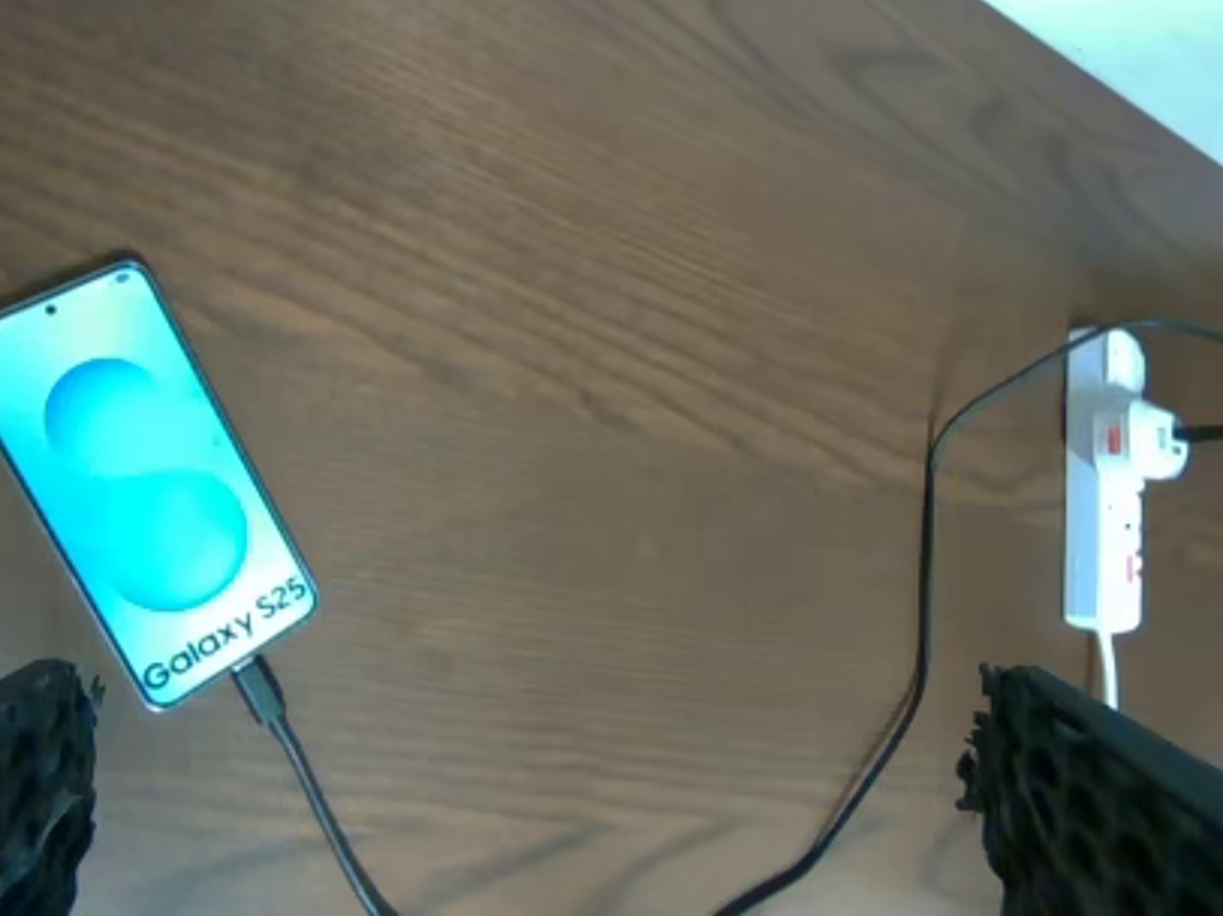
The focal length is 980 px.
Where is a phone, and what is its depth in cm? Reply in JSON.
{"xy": [85, 384], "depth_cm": 33.1}
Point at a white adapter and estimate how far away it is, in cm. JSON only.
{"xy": [1122, 444], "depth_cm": 63.2}
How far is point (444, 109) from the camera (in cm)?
43.0
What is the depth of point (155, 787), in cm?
34.0
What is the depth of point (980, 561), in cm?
61.0
